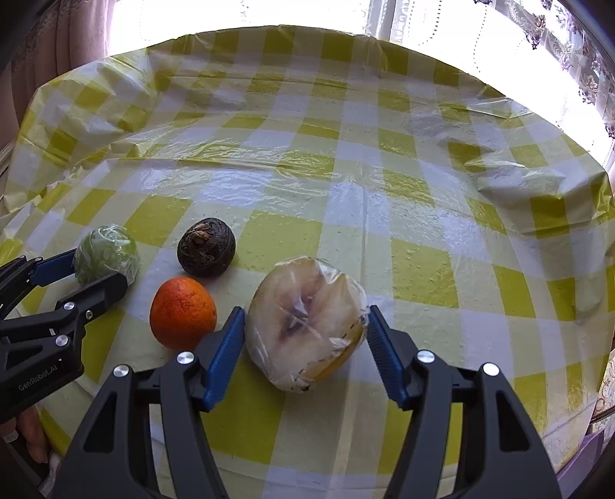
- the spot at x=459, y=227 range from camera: 0.202 meters
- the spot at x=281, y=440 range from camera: 0.090 meters
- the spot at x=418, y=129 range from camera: 0.307 meters
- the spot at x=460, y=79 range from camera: 0.301 meters
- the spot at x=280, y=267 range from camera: 0.120 meters
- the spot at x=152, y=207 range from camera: 0.180 meters
